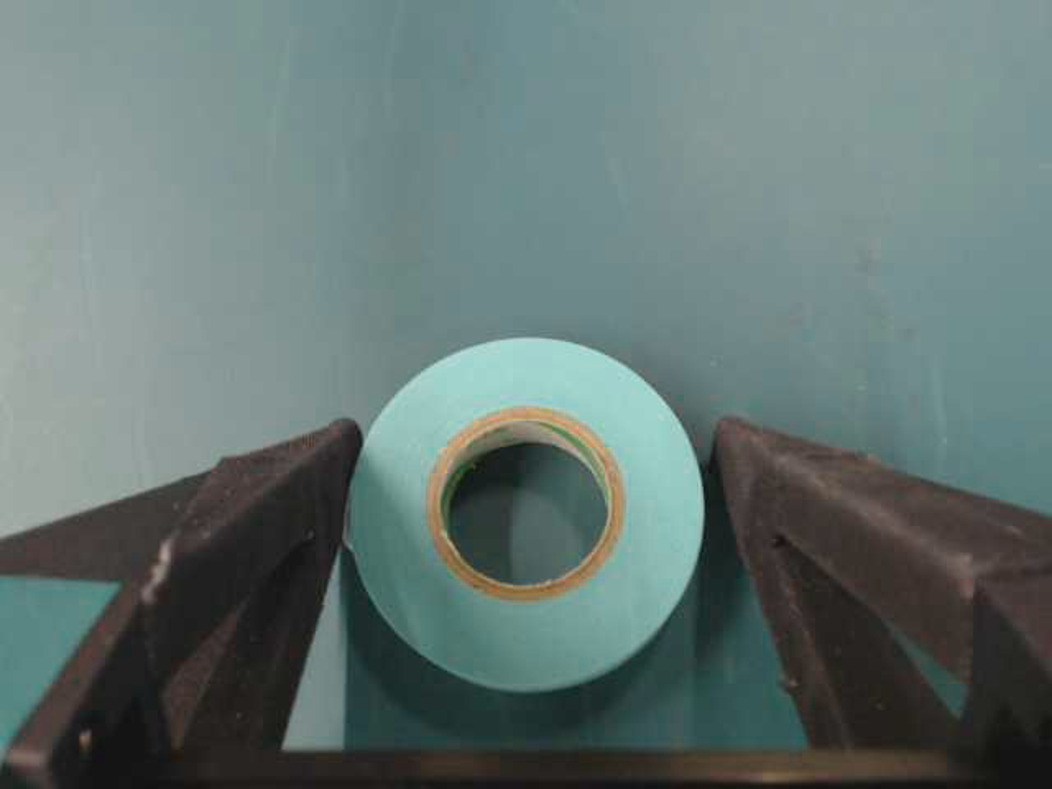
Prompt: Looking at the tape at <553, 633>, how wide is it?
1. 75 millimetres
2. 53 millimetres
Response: 2

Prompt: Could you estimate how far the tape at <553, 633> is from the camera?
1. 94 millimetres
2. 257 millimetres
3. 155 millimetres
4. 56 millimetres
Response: 3

